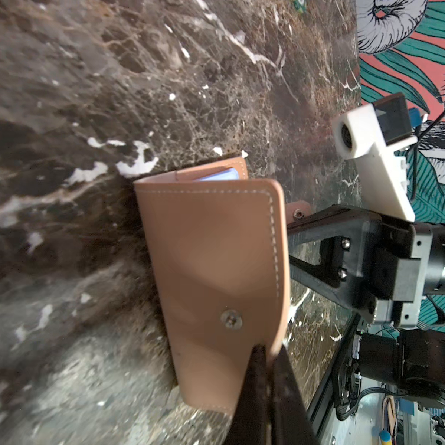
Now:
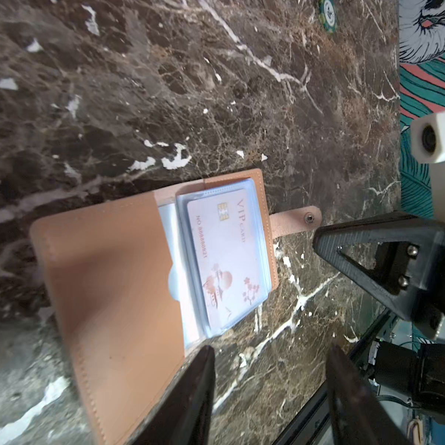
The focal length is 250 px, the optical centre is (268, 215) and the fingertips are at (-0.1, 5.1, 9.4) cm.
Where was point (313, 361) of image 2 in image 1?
[305, 373]
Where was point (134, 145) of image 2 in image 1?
[73, 146]
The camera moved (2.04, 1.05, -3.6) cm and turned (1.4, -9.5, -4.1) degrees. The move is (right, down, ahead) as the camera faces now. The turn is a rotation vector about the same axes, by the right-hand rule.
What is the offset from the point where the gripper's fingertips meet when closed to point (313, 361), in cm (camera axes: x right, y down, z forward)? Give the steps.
Same point in image 1: (305, 373)
Lens distortion: small
Without the rotation = (305, 373) rotated by (-1.4, 9.5, 4.1) degrees = (337, 392)
Shift in y = 392 - 361 = 31 px
Pixels from centre = 392 - 215 = 177 px
Depth = (focal length × move down - pixels from centre × move ahead) / shift = (250 × 1.05 - 177 × (-3.6)) / 31 = (262.5 - (-637.2)) / 31 = 899.7 / 31 = 29.0 cm
Right of the camera ≈ 5.2 cm
Down from the camera ≈ 15.9 cm
From the fingertips = (right, down, depth) - fingertips = (5.2, 15.9, 29.0) - (-0.1, 5.1, 9.4) = (5.3, 10.8, 19.6) cm
Would closing now pinch that exact spot? no
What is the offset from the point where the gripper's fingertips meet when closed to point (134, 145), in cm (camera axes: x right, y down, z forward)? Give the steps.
Same point in image 1: (73, 146)
Lens distortion: small
Without the rotation = (73, 146) rotated by (-1.4, 9.5, 4.1) degrees = (138, 148)
Shift in x = 138 - 134 = 4 px, too small to triangulate
Estimated depth ≈ 14.5 cm
Right of the camera ≈ -7.7 cm
Down from the camera ≈ -3.8 cm
From the fingertips = (right, down, depth) - fingertips = (-7.7, -3.8, 14.5) - (-0.1, 5.1, 9.4) = (-7.6, -8.9, 5.1) cm
Would closing now pinch that exact spot? no
